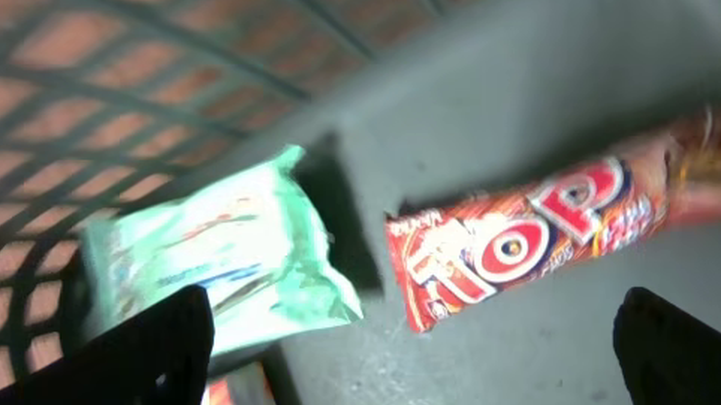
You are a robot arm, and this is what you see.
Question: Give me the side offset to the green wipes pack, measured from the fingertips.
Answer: 7.7 centimetres to the left

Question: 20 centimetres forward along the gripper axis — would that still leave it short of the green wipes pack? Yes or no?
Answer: no

